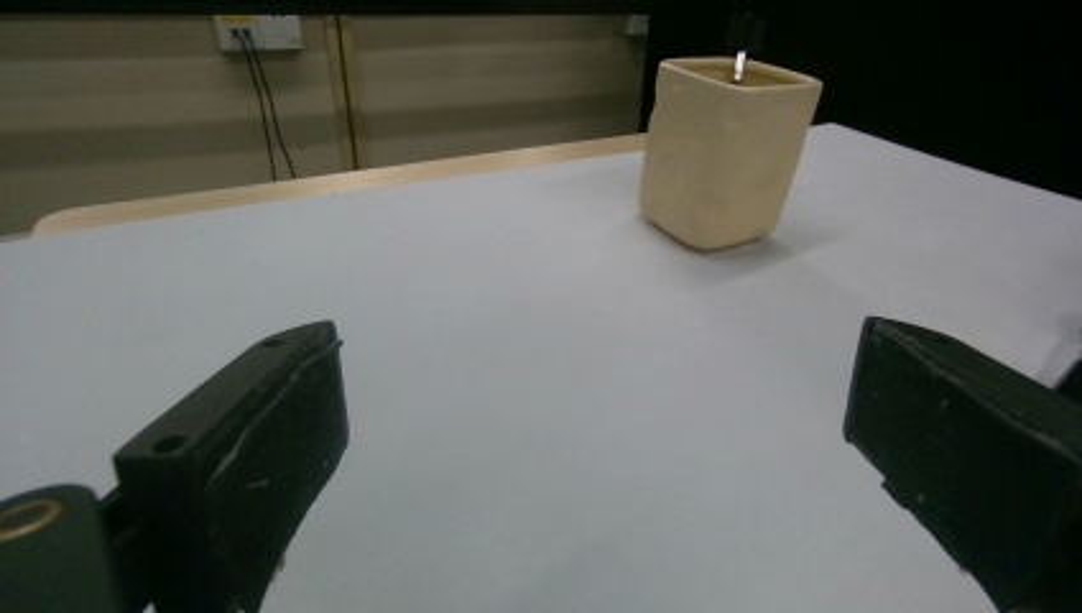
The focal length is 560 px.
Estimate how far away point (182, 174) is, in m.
1.285
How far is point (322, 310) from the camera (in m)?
0.294
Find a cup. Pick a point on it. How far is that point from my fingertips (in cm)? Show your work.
Where the fingertips would meet: at (589, 343), depth ≈ 11.4 cm
Cup: at (726, 134), depth ≈ 32.4 cm
Forward = object depth − fingertip depth = 32.4 − 11.4 = 21.0 cm
Right of the fingertips ≈ 9.8 cm
Down from the fingertips ≈ -10.9 cm
Distance = √(forward² + right² + down²) = √(21.0² + 9.8² + (-10.9)²) = 25.6 cm
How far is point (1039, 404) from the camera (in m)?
0.068
